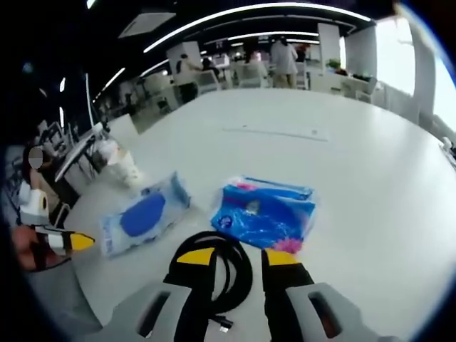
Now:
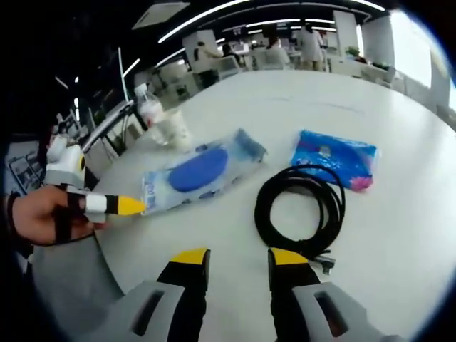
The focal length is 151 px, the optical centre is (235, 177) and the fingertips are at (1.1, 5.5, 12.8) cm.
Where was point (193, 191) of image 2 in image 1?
[138, 236]
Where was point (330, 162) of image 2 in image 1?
[256, 223]
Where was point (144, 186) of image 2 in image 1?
[102, 230]
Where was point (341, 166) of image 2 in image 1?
[268, 226]
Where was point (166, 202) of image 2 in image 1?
[119, 246]
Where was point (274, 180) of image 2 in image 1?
[189, 241]
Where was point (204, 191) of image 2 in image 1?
[145, 237]
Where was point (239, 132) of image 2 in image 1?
[173, 176]
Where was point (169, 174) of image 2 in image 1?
[121, 219]
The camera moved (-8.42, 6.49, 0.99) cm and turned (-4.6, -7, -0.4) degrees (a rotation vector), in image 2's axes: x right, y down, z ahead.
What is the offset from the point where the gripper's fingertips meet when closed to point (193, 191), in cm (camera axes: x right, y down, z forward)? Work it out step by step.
Match in image 1: (138, 236)
Lens distortion: too large to triangulate
Depth ~ 21.7 cm
Right of the camera ~ -6.2 cm
Down from the camera ~ 2.1 cm
From the fingertips = (right, down, depth) - fingertips = (-6.2, 2.1, 21.7) - (1.1, 5.5, 12.8) = (-7.3, -3.4, 8.9) cm
Would the fingertips close on that exact spot? no
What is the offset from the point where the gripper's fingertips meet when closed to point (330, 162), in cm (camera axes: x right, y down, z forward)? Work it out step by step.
Match in image 1: (256, 223)
Lens distortion: too large to triangulate
Depth ~ 18.5 cm
Right of the camera ~ 13.7 cm
Down from the camera ~ -2.1 cm
From the fingertips = (right, down, depth) - fingertips = (13.7, -2.1, 18.5) - (1.1, 5.5, 12.8) = (12.6, -7.6, 5.7) cm
Would the fingertips close on that exact spot? no
